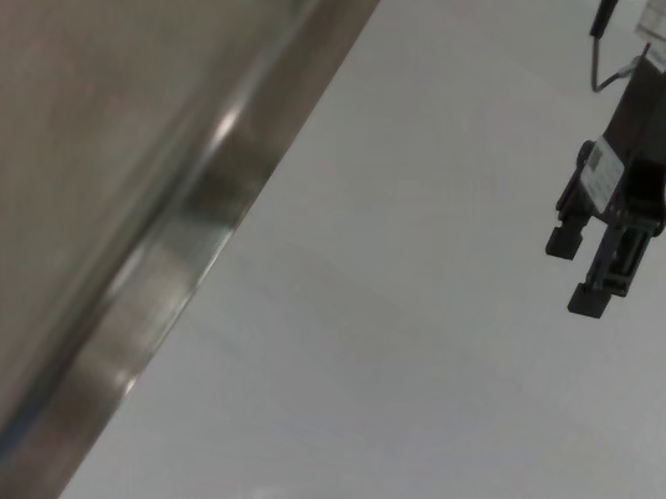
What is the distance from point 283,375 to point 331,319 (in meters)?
0.058

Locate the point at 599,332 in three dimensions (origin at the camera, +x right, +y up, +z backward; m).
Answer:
(0.227, -0.071, -0.638)

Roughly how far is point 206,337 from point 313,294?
90 millimetres

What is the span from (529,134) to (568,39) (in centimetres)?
10.5

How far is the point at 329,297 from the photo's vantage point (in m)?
0.609

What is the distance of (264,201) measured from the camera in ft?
2.033

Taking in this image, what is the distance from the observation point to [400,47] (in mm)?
669

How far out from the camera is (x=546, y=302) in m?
0.635

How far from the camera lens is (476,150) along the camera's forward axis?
0.657 m

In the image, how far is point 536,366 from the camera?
623 millimetres

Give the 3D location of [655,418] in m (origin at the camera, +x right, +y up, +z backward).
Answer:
(0.272, -0.143, -0.632)

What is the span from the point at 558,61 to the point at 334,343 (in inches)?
13.16

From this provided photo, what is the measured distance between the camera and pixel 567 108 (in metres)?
0.678

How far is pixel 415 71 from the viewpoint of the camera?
0.666 m

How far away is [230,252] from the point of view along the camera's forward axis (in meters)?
0.606

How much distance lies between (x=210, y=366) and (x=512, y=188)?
29.8 centimetres

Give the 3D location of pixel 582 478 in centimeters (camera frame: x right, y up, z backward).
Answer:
(20.3, -18.6, -61.1)

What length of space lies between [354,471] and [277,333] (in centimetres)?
12.1
